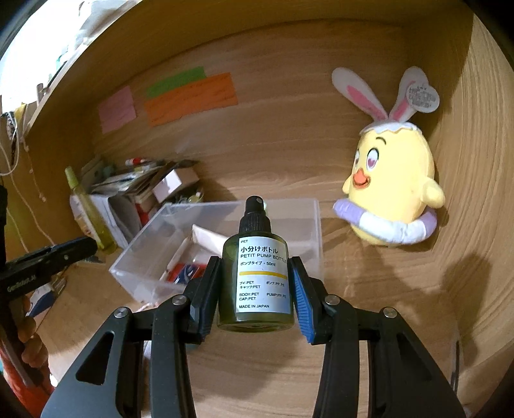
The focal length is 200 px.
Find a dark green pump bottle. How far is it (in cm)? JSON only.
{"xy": [256, 302], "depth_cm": 8.1}
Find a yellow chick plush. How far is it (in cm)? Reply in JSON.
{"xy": [389, 187], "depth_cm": 19.2}
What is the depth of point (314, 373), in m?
0.142
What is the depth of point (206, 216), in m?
0.321
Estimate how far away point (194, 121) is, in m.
0.347
